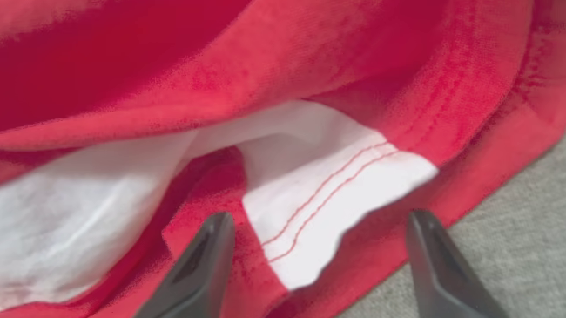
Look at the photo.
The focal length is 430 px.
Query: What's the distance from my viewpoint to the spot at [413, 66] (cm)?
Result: 11.6 cm
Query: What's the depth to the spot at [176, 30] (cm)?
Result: 11.4 cm
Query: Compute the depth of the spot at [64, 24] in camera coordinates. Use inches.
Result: 4.5 in
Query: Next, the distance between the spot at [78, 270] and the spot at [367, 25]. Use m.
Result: 0.103 m
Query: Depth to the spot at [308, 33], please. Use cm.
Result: 10.5 cm
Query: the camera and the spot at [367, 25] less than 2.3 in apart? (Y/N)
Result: N
